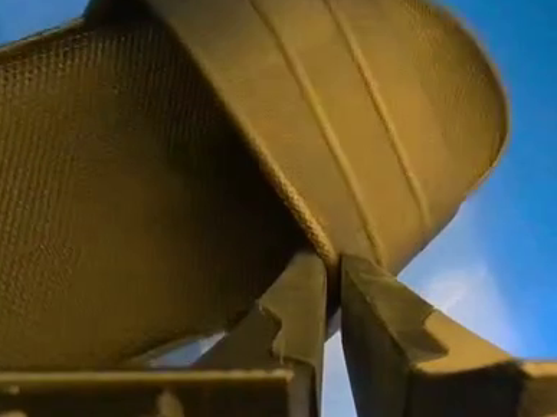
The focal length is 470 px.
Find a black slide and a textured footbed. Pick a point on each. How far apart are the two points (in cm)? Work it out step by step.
Black slide: pixel (82, 189), depth ≈ 12.5 cm
Textured footbed: pixel (59, 227), depth ≈ 12.1 cm
Difference in the image plane ≈ 1.1 cm
Depth difference = 12.5 - 12.1 = 0.4 cm
Total distance = sqrt(difference in the image plane^2 + depth difference^2) = sqrt(1.1^2 + 0.4^2) = 1.2 cm
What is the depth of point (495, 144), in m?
0.161
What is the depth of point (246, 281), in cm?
13.7
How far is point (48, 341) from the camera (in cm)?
11.6
